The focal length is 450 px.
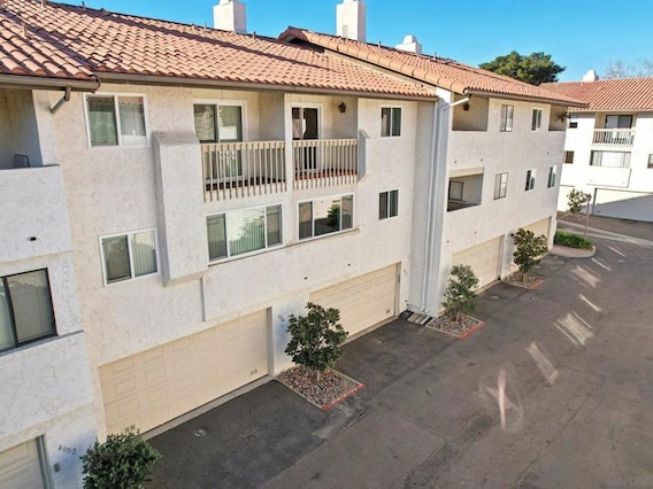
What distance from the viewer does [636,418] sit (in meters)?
12.2

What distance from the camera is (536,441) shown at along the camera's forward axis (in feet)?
36.9

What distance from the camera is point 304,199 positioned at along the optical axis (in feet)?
44.5

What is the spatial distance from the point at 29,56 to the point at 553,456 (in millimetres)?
13551

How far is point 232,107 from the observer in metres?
12.2

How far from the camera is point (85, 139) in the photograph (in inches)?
349

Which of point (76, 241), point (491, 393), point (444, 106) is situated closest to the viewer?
point (76, 241)

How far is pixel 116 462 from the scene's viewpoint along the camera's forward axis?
836cm

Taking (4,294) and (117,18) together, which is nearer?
(4,294)

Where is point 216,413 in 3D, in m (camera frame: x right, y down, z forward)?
(-2.95, 4.56, 12.14)

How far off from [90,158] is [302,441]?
807 centimetres

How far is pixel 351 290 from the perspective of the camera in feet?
53.6

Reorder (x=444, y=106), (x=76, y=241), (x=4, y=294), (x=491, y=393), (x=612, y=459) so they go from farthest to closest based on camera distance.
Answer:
(x=444, y=106)
(x=491, y=393)
(x=612, y=459)
(x=76, y=241)
(x=4, y=294)

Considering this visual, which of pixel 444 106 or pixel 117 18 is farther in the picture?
pixel 444 106

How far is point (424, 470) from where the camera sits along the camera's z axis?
33.8ft

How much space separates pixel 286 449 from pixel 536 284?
16970 millimetres

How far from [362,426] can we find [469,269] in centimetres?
895

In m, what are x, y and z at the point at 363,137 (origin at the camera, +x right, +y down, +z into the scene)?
(1.21, -3.48, 14.65)

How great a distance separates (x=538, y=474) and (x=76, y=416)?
9.80m

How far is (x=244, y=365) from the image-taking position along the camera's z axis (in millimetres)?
13302

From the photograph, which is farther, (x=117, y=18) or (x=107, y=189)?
(x=117, y=18)

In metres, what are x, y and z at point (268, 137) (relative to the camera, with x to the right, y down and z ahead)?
(-1.65, -3.05, 12.82)

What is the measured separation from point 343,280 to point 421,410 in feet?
16.3
